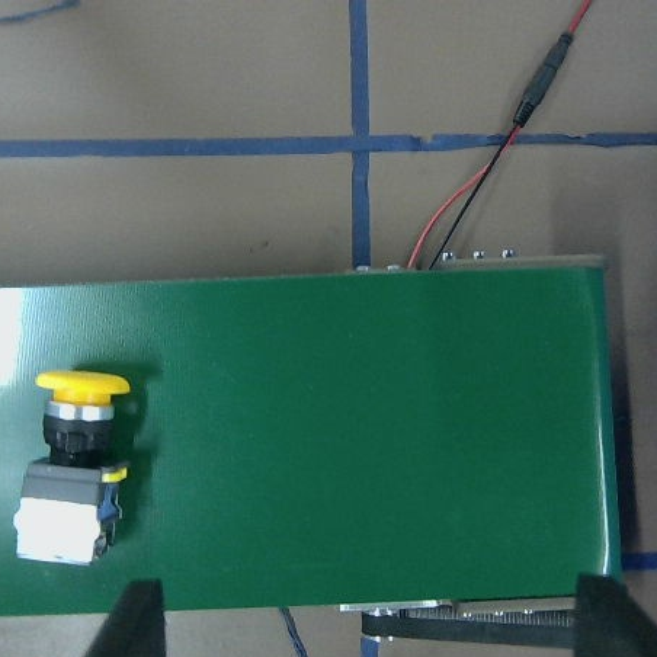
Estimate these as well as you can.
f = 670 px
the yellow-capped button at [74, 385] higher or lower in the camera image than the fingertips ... Higher
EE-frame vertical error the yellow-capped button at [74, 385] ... 29 millimeters up
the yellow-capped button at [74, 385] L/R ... Left
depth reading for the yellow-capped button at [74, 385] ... 300 millimeters
